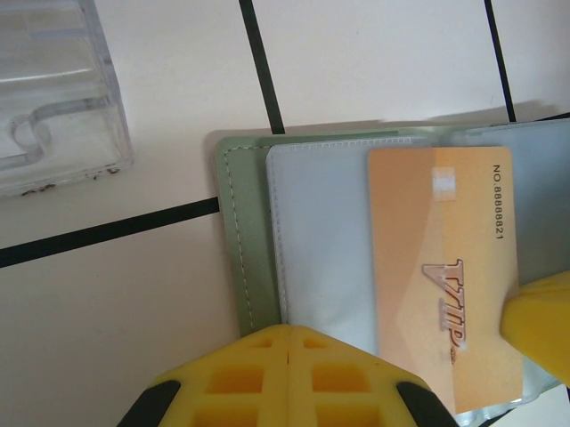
> depth of the card holder near (236, 258)
~3.7 in
> Need depth of pixel (376, 337) from the camera.
~4.0 in
> Is pixel (396, 392) nearer to the camera than pixel (455, 142), or the other way round?
Pixel (396, 392)
> Find the depth of pixel (559, 350).
~4.0 in
